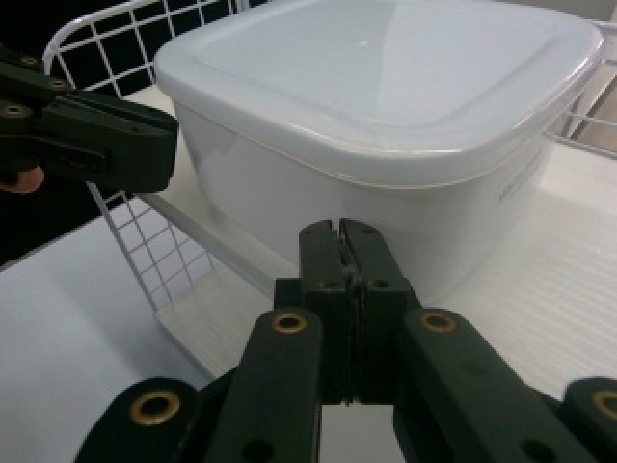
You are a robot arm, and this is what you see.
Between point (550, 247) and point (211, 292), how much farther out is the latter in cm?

23.7

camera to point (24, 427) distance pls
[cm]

32.3

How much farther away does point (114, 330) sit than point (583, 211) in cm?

21.7

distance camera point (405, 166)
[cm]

10.0

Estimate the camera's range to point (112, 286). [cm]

42.6

